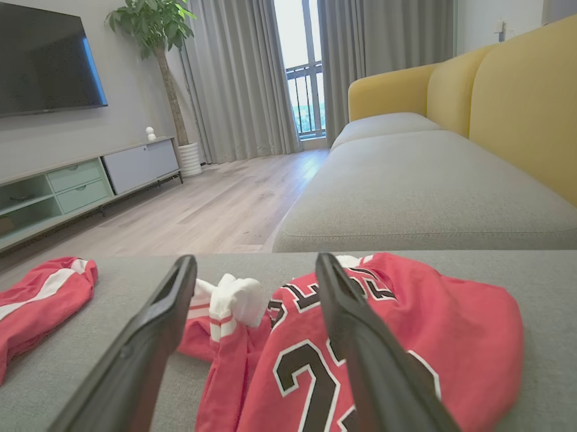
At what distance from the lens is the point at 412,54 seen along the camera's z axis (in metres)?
3.14

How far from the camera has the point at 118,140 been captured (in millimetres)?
2704

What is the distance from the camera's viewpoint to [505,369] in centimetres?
18.7

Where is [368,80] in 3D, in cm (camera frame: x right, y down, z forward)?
(64.3, -110.3, 258.4)

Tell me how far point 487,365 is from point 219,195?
7.527 ft

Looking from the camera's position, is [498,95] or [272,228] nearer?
[498,95]

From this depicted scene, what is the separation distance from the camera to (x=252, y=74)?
3565 mm

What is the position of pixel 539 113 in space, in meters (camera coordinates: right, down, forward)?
(0.597, -0.243, 0.777)

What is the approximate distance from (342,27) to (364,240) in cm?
331.0

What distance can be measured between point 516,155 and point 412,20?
9.140 feet

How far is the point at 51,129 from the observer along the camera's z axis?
2093mm

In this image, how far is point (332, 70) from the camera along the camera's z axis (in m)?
3.37

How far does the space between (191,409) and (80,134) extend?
2.82 m

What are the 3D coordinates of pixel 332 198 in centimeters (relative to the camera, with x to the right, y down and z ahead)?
(9.9, -3.8, 70.4)

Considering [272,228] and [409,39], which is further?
[409,39]

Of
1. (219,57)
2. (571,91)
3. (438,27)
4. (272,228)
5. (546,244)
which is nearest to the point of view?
(546,244)

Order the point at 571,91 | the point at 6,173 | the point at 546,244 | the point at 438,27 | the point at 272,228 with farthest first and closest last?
the point at 438,27, the point at 6,173, the point at 272,228, the point at 571,91, the point at 546,244

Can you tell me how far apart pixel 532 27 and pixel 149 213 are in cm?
242.1

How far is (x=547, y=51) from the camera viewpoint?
0.77m

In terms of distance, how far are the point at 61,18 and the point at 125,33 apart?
798mm

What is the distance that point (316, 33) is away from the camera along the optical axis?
341.8 centimetres

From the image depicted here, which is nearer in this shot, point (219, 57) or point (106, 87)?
point (106, 87)

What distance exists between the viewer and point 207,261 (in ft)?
1.51
